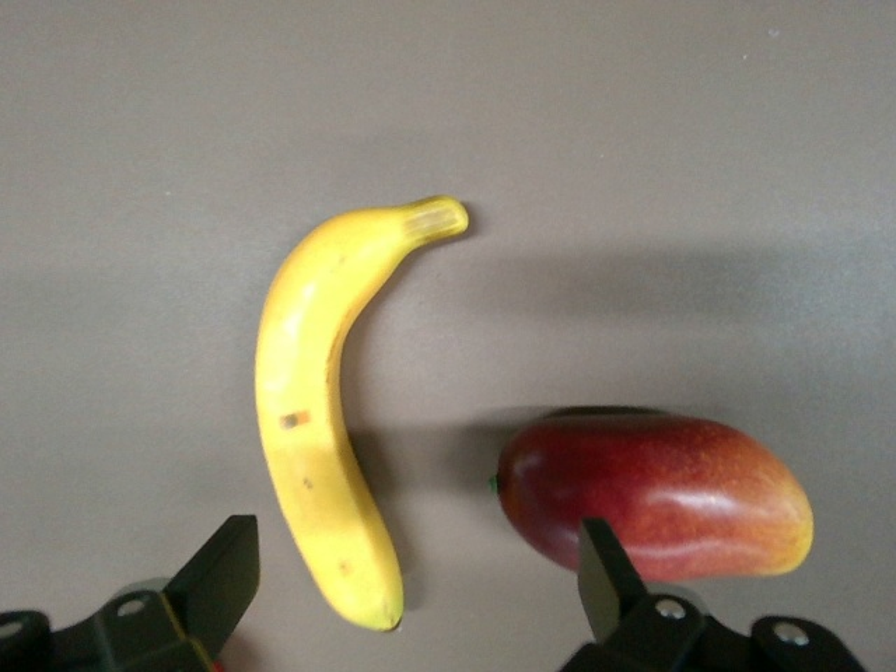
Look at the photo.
Query: To line the tool tip up with the banana at (315, 419), do you move up or down in the image?
Result: Up
